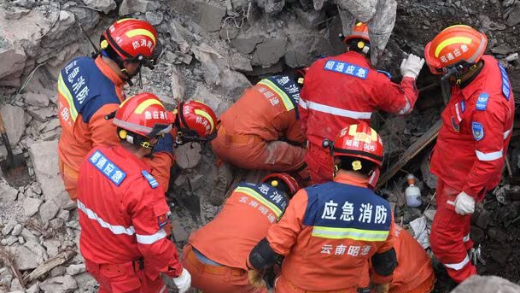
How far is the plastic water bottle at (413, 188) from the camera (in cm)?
671.5
